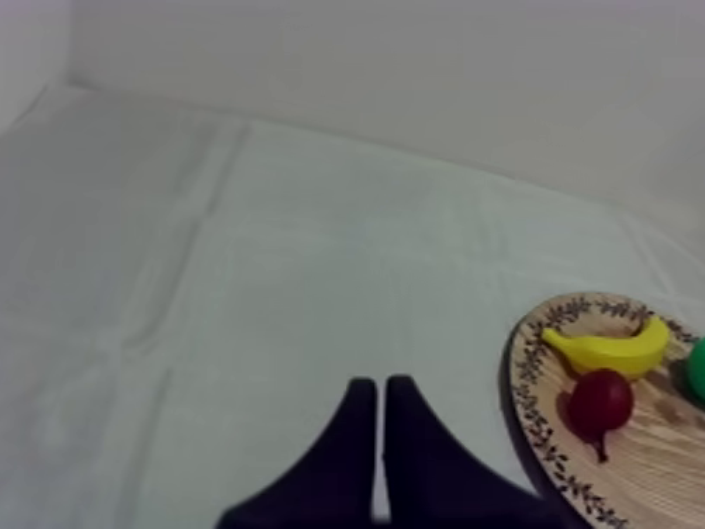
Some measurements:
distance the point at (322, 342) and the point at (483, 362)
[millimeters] 126
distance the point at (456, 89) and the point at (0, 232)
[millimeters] 537
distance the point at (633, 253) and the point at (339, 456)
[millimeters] 660
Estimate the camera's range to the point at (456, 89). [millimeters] 651
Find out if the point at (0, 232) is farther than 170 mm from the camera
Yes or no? Yes.
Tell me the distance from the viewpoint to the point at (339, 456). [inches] 3.2
